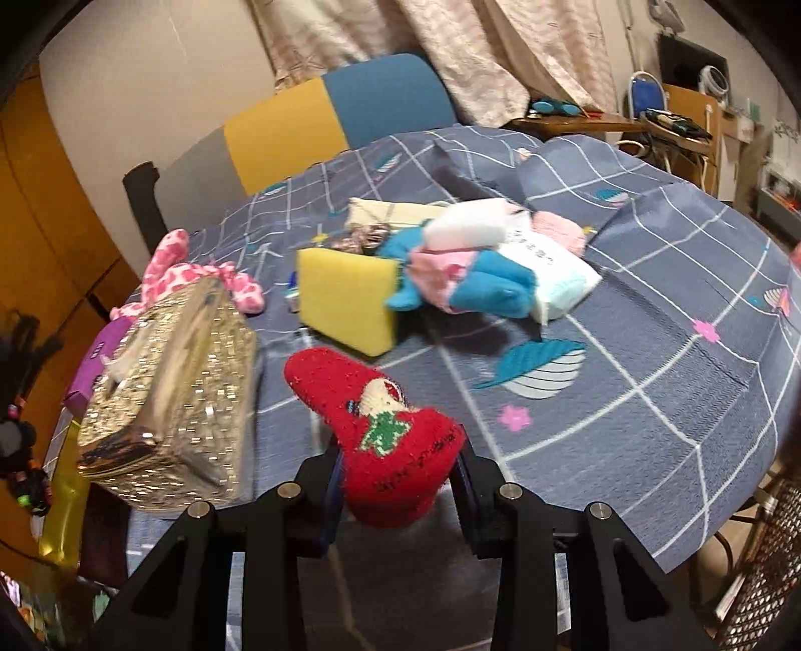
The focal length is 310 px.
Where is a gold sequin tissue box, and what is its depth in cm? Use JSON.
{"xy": [165, 437], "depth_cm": 11.8}
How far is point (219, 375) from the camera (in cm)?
18.3
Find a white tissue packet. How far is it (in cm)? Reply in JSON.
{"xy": [565, 279], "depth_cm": 20.3}
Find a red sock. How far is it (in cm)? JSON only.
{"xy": [401, 450], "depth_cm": 8.5}
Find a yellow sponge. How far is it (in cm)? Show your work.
Position in the image: (343, 290)
Opposite edges: (343, 343), (348, 253)
Span in the image = √((348 − 343)² + (343 − 253)²) = 90 px
True span ≈ 7.1 cm
Depth = focal length × true span / span in the image = 310 × 7.1 / 90 = 24.5 cm
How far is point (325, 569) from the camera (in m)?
0.14
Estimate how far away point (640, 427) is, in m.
0.14
